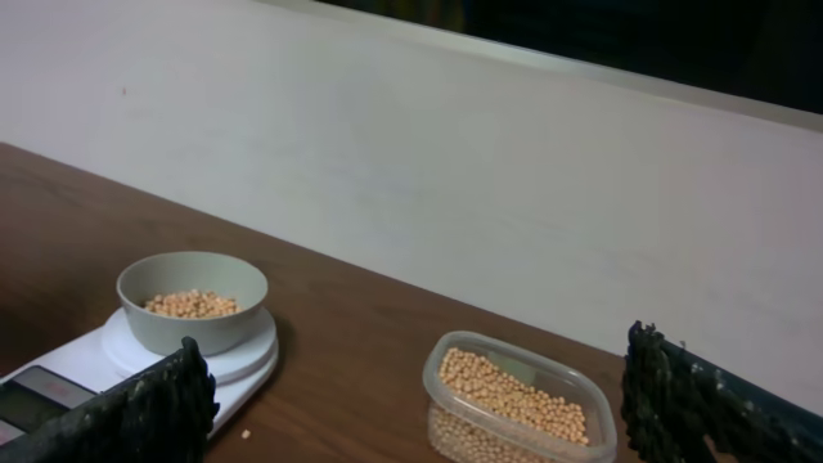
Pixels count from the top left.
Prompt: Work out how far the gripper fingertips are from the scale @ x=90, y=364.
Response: 35.2 cm

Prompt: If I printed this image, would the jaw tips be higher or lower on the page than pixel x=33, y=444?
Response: higher

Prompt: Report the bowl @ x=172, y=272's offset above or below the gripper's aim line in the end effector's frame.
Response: down: 13.2 cm

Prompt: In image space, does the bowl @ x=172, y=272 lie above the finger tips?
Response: yes

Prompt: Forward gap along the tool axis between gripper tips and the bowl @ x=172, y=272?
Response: 27.3 cm

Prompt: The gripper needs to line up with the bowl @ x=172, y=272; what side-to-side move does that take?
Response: left: 22.7 cm

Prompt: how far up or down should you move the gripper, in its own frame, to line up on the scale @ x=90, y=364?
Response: down: 16.4 cm

